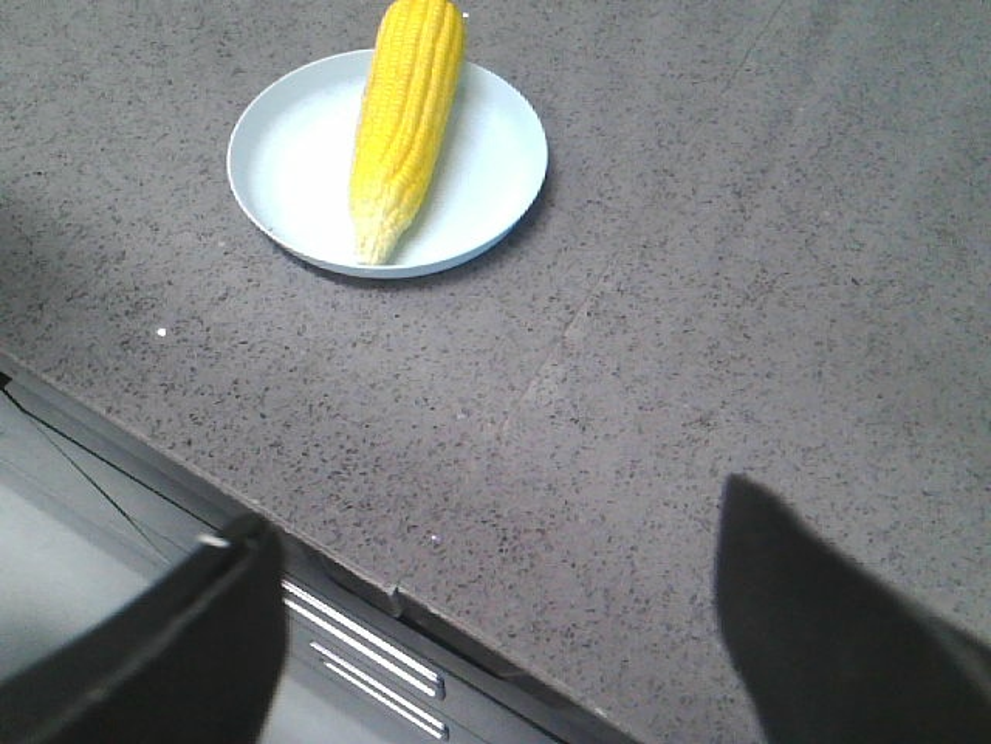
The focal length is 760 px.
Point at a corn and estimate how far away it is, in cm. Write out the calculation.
Pixel: (418, 55)
Opposite edges: (360, 121), (442, 140)
Apparent size = sqrt((442 - 360)^2 + (140 - 121)^2) = 84 px
True size: about 4.6 cm
Depth = focal length * true size / apparent size = 760 * 4.6 / 84 = 41.6 cm
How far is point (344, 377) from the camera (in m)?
0.377
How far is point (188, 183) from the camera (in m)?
0.445
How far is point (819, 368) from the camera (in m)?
0.391
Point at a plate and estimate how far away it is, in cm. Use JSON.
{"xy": [290, 148], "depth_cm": 45.7}
